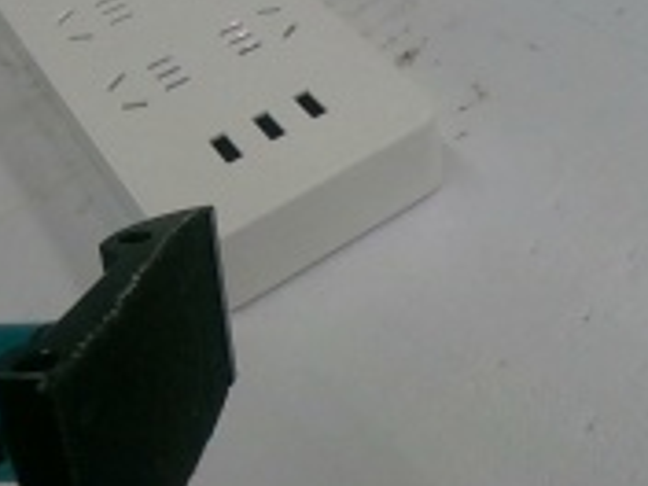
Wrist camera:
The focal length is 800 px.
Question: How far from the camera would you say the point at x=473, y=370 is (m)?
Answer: I'd estimate 0.211m.

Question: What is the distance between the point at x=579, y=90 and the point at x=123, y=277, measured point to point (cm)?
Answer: That's roughly 21.7cm.

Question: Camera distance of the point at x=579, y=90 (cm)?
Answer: Somewhere near 27.1cm.

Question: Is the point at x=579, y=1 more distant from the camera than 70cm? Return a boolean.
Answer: false

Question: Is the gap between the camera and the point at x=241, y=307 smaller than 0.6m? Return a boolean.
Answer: true

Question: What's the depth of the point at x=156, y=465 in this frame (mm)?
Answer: Roughly 93mm.

